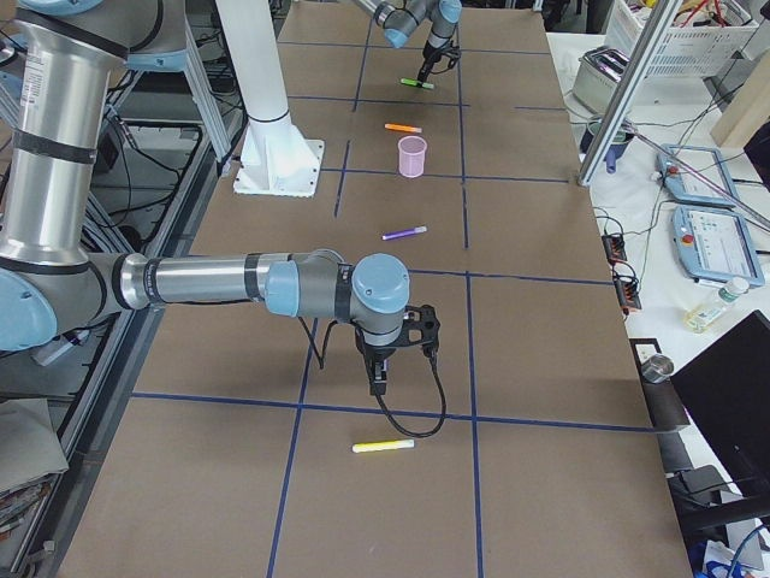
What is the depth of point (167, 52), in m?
0.657
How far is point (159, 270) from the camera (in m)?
0.719
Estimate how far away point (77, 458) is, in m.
1.758
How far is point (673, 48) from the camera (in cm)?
187.1
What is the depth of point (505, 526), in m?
0.887
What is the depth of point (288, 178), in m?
1.443
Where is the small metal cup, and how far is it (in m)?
(657, 369), 1.088 m
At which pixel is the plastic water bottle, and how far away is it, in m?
(711, 306), 1.181 m
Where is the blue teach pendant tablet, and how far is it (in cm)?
(683, 170), 155.4 cm
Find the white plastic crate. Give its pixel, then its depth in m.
(703, 37), 1.844 m
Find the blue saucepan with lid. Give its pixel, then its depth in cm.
(625, 133), 162.5 cm
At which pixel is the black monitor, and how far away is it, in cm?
(724, 390), 85.7 cm
